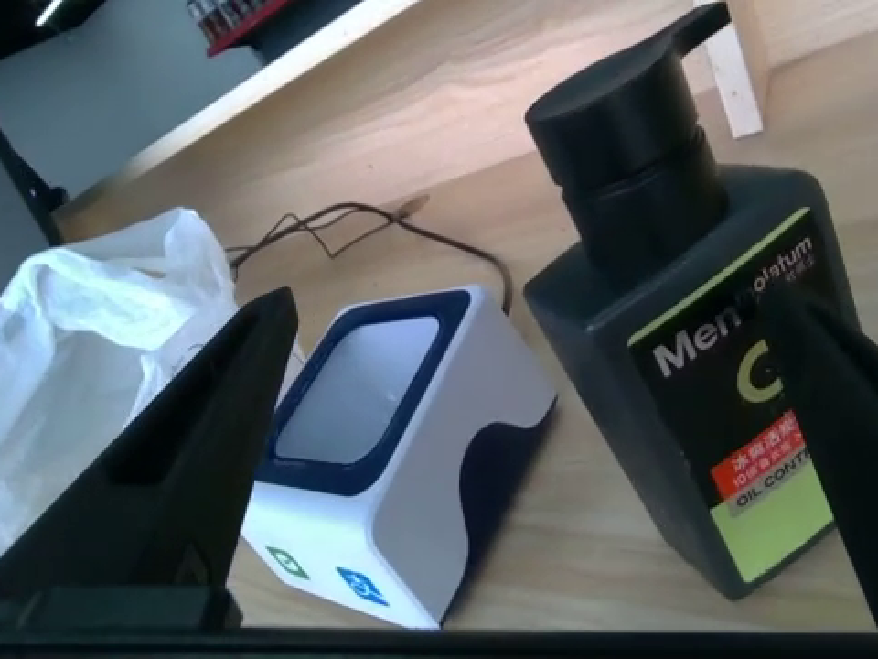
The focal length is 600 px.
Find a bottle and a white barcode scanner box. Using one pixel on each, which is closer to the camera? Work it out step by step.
Bottle: pixel (705, 231), depth ≈ 11.9 cm
White barcode scanner box: pixel (417, 403), depth ≈ 19.9 cm
Compare the depths: 11.9 < 19.9
Closer to the camera: bottle
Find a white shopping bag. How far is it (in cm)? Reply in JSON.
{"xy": [112, 308], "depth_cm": 39.6}
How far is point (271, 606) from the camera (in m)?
0.250
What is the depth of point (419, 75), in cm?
53.3
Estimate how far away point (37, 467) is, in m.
0.453
